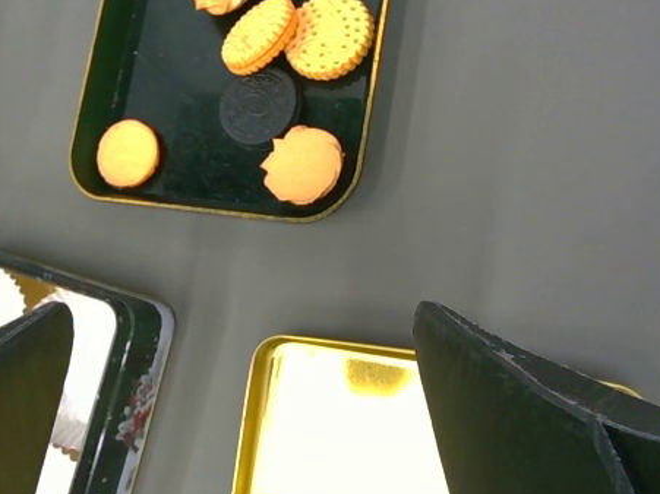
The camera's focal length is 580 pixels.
width of the black cookie near x=261, y=104?
around 45 millimeters

Can you tell how far the round orange cookie near x=128, y=152 is from the camera?
around 346 millimeters

